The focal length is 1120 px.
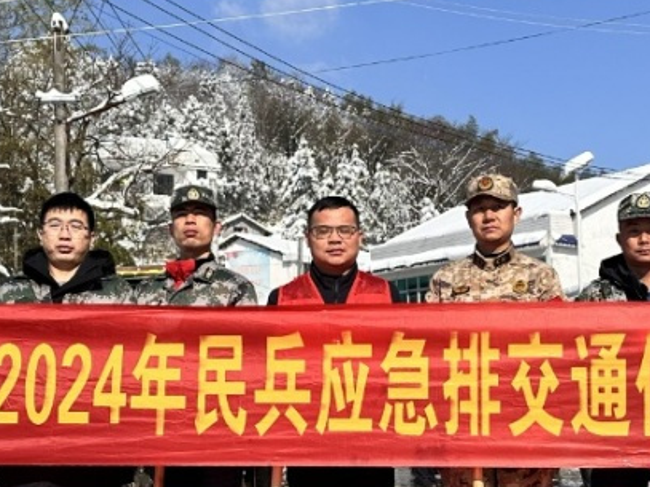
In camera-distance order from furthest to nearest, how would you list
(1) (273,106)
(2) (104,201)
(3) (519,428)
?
(1) (273,106) → (2) (104,201) → (3) (519,428)

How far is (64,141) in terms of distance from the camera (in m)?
18.3

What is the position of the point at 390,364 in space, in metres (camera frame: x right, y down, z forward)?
(0.26, 0.49, 4.45)

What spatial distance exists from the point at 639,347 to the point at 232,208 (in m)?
62.7

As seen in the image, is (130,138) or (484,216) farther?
(130,138)

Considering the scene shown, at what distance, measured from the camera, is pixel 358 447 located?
14.4 feet

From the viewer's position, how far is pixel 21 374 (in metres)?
4.52

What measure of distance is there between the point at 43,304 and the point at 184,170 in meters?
44.6

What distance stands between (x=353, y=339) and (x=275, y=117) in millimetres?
72145

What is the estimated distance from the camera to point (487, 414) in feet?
14.4

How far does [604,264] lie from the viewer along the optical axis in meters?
4.74

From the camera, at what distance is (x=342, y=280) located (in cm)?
476

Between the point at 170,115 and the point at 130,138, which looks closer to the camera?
the point at 130,138

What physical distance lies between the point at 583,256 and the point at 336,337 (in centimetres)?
2805

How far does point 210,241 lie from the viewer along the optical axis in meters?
5.20

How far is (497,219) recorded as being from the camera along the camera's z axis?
179 inches

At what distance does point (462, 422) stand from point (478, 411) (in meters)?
0.08

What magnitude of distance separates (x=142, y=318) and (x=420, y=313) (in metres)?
1.12

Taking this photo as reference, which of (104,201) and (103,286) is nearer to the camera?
(103,286)

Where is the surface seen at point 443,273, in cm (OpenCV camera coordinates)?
(51, 13, 481)

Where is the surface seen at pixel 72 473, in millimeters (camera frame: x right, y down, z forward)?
(-1000, 915, 4418)

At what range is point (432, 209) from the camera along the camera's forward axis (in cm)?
6299

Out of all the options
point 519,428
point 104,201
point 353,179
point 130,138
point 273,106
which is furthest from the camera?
point 273,106
